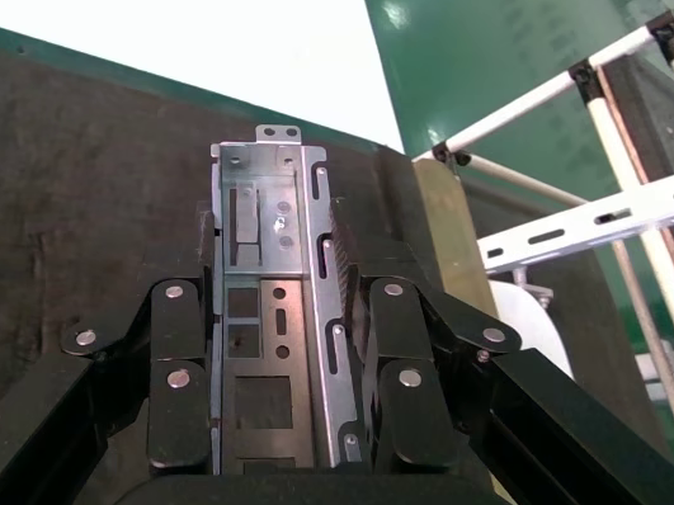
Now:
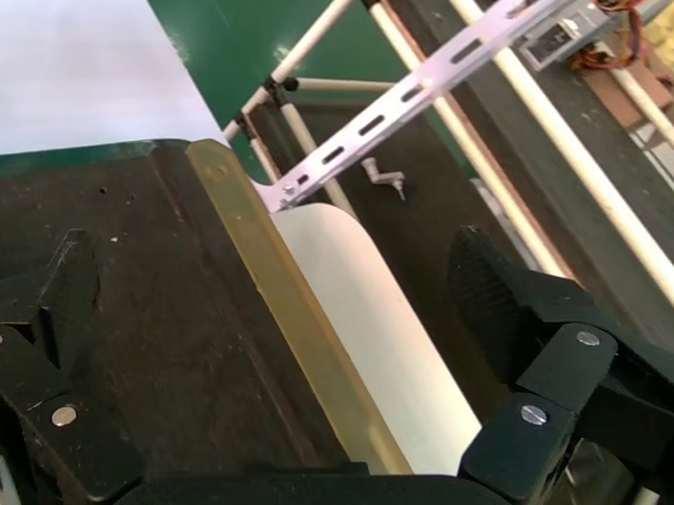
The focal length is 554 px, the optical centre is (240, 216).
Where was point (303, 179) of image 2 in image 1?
[496, 253]
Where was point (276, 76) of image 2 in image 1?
[450, 145]
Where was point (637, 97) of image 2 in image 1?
out of view
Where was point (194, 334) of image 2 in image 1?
hidden
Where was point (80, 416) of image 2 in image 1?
on the gripper
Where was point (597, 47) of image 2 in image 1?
out of view
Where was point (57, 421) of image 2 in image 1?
on the gripper
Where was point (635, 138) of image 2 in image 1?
out of view
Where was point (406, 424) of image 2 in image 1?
out of view
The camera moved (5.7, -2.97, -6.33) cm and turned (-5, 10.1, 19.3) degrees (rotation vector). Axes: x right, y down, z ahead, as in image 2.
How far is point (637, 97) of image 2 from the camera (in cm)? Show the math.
Match in image 1: out of view, so can't triangulate
Depth ≈ 121.5 cm
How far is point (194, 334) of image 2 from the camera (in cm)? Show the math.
Match in image 1: hidden, so can't triangulate
Depth ≈ 29.5 cm
